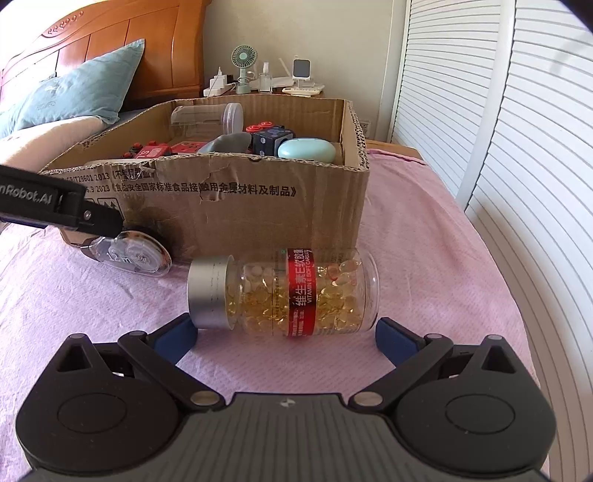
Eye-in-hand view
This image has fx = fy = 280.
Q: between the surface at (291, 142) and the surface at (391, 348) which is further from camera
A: the surface at (291, 142)
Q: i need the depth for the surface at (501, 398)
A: 4.5 centimeters
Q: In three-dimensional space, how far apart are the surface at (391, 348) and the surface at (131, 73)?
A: 121.9 centimeters
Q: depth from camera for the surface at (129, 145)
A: 26.4 centimeters
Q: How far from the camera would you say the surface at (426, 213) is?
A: 24.1 centimeters
